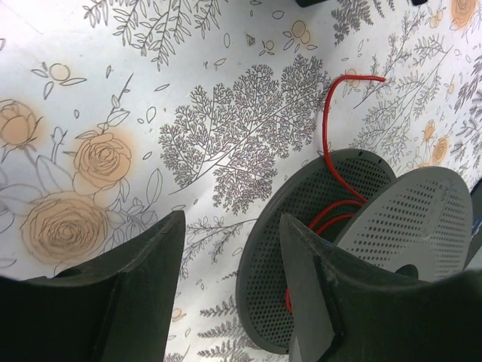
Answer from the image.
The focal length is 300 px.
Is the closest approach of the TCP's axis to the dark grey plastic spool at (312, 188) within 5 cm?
No

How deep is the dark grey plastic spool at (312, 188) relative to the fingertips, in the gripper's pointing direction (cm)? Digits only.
6.1

